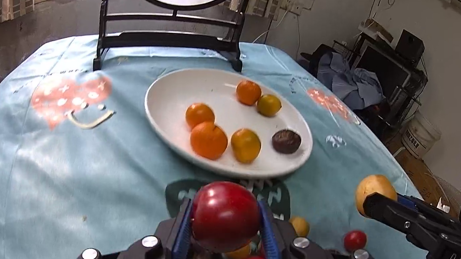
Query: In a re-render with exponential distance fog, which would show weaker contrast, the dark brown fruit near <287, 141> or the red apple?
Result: the dark brown fruit
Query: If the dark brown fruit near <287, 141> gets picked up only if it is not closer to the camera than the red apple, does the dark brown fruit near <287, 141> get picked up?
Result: yes
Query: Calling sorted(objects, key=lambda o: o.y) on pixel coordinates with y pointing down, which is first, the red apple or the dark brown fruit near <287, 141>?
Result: the dark brown fruit
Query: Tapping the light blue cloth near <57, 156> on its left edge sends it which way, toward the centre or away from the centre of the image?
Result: toward the centre
